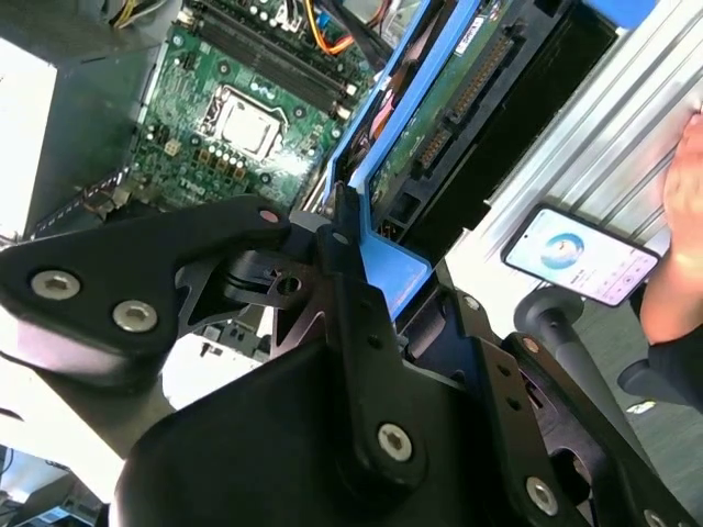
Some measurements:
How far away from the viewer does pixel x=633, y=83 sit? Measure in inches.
I'd say 15.5 in.

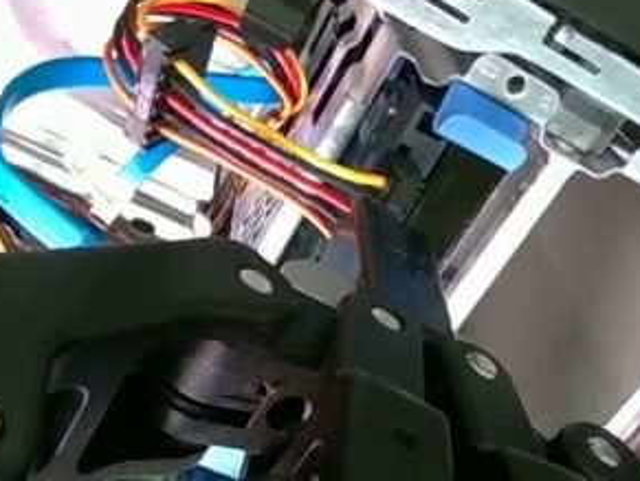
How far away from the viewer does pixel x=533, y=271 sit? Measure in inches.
I'd say 11.3 in.

